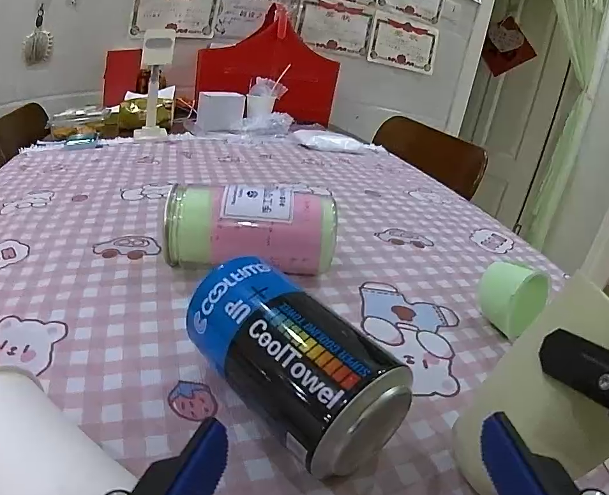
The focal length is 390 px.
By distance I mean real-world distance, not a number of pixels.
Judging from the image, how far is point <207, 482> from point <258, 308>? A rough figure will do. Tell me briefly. Roughly 4 inches.
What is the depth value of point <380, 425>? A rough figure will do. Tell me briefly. That's 6 inches.
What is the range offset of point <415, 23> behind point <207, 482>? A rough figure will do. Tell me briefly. That's about 48 inches.
